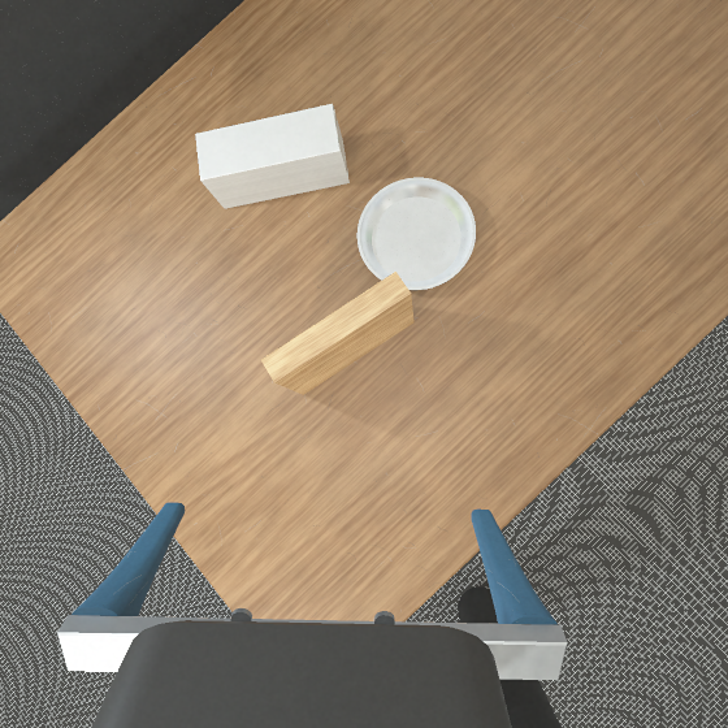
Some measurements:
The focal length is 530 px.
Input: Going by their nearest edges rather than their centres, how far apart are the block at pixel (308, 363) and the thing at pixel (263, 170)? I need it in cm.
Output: 14 cm
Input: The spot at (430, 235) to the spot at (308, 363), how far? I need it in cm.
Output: 20 cm
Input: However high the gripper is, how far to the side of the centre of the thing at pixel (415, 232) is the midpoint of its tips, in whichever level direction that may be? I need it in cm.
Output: 23 cm
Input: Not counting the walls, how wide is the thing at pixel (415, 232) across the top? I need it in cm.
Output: 11 cm
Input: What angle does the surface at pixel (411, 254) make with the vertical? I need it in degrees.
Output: 90 deg
